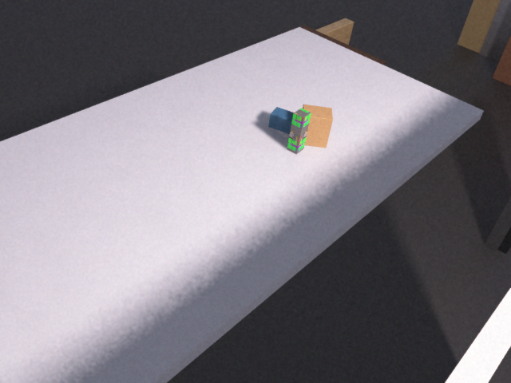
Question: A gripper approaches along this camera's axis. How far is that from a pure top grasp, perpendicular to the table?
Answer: Approx. 50°

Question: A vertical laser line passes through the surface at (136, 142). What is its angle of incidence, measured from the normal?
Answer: Approx. 0°

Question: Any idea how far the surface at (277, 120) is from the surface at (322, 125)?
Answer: Approx. 4.3in

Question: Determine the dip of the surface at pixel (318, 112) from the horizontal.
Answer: Approx. 0°

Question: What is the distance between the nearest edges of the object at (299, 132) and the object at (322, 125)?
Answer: Approx. 0.2in

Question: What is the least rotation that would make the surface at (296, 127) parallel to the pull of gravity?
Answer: Approx. 0°

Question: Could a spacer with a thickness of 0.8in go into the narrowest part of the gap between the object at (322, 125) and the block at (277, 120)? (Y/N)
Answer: N

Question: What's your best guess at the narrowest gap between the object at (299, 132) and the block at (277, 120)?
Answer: Approx. 1.5in

